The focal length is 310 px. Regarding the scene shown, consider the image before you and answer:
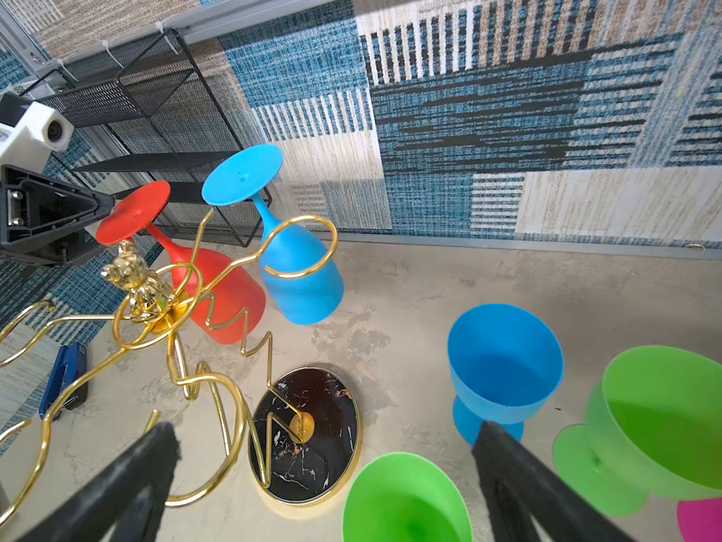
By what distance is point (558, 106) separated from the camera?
1.337 ft

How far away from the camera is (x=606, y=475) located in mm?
339

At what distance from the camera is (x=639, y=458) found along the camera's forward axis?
0.704 feet

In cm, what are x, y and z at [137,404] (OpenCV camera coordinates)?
(-38.8, 21.5, 49.5)

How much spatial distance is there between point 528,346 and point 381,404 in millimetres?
205

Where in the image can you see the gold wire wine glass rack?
(303,434)

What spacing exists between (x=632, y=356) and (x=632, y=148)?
29.5 cm

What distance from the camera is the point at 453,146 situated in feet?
1.565

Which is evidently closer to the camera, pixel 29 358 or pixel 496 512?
pixel 496 512

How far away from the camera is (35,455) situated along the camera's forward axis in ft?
1.556

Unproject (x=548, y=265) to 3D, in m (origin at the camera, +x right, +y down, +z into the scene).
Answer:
(0.277, -0.009, 0.498)

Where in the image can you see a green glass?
(406, 496)

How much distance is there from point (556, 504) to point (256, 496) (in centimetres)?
42.0

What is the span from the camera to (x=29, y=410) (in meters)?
0.574

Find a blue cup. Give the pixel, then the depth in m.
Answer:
(504, 362), 0.320 m

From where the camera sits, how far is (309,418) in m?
0.408

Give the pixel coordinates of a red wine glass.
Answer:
(220, 291)

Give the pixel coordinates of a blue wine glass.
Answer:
(311,301)

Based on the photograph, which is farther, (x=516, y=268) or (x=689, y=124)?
(x=516, y=268)

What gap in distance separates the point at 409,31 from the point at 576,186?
0.307 meters

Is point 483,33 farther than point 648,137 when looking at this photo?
No

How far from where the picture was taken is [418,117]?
458 mm
